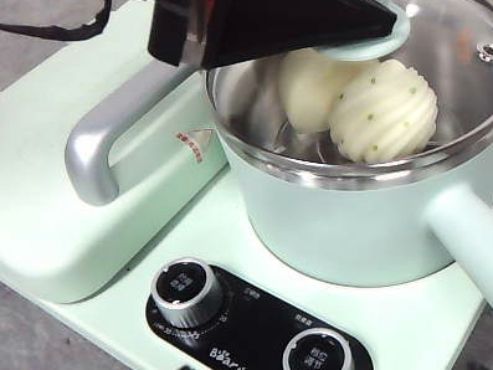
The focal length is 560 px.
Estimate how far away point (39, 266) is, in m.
0.296
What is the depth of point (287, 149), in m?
0.318
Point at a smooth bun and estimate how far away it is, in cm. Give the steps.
Pixel: (308, 83)
Edges: (281, 64), (334, 99)
Size in the image = √((334 - 281)² + (99 - 64)²) = 64 px
Actual size ≈ 3.6 cm
Depth = focal length · actual size / size in the image = 560 · 3.6 / 64 = 31.5 cm
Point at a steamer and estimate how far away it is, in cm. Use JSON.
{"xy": [355, 219], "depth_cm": 25.8}
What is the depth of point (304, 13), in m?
0.235
